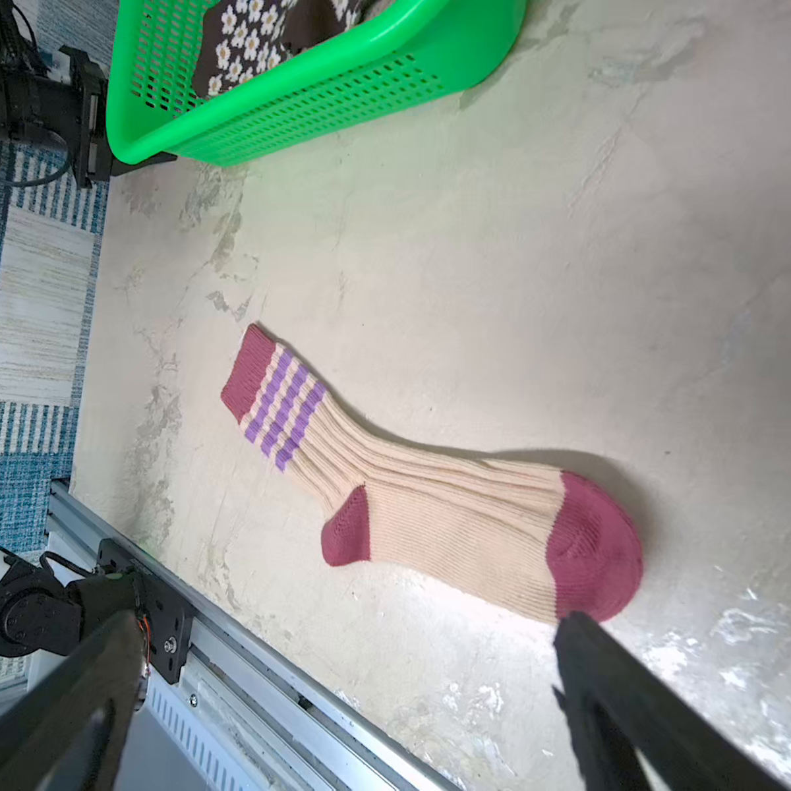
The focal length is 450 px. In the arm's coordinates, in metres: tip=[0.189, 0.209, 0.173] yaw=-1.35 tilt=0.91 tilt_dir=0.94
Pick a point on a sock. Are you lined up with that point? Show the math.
Sock: pixel (515, 531)
Spot straight below the gripper: (560, 552)
Gap right in the image ≈ -0.023 m
Gap up in the image ≈ 0.007 m
Image right, in the arm's axes = (cos(yaw), sin(yaw)) = (cos(-1.35), sin(-1.35)) = (0.219, -0.976)
Image up, in the arm's axes = (-sin(yaw), cos(yaw)) = (0.976, 0.219)
Move = gap right × image right + gap up × image up = -0.023 × (0.219, -0.976) + 0.007 × (0.976, 0.219) = (0.002, 0.024) m
New position = tip + move = (0.189, 0.209) + (0.002, 0.024) = (0.191, 0.233) m
Length of the move = √(0.002² + 0.024²) = 0.024 m
Lined up (within 0.02 m)? 0.024 ≥ 0.02, so no
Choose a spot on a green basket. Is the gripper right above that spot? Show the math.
Green basket: pixel (428, 47)
Spot straight below the gripper: (560, 552)
Gap right in the image ≈ -0.032 m
Gap up in the image ≈ 0.234 m
Image right, in the arm's axes = (cos(yaw), sin(yaw)) = (cos(-1.35), sin(-1.35)) = (0.219, -0.976)
Image up, in the arm's axes = (-sin(yaw), cos(yaw)) = (0.976, 0.219)
Move = gap right × image right + gap up × image up = -0.032 × (0.219, -0.976) + 0.234 × (0.976, 0.219) = (0.221, 0.082) m
New position = tip + move = (0.189, 0.209) + (0.221, 0.082) = (0.410, 0.291) m
Length of the move = √(0.221² + 0.082²) = 0.236 m
Lined up (within 0.02 m)? 0.236 ≥ 0.02, so no
